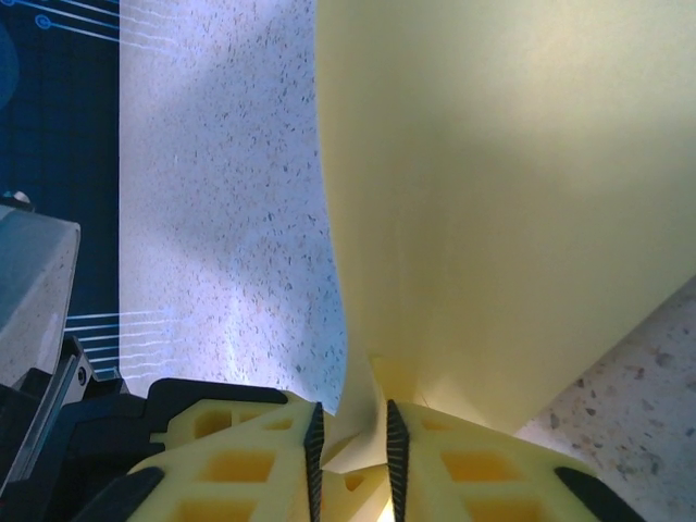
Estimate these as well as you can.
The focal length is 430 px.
Pixel (315, 183) is how far from the camera?
a: 6.8 inches
b: 2.2 inches
c: 3.9 inches
Answer: a
Please give distance of pixel (583, 296) from pixel (560, 394).
a: 0.9 inches
b: 0.4 inches
Answer: a
is the camera less than 8.9 inches away from pixel (560, 394)
a: No
b: Yes
Answer: b
How far back from the lens is pixel (176, 410)?
a: 4.5 inches
b: 2.5 inches
Answer: a
Please tell me the depth of pixel (583, 296) as seen from the camera.
a: 6.6 inches
b: 3.4 inches
Answer: b
Quick check: how far is pixel (491, 320) from pixel (30, 481)?
a: 2.5 inches
b: 4.4 inches
Answer: b
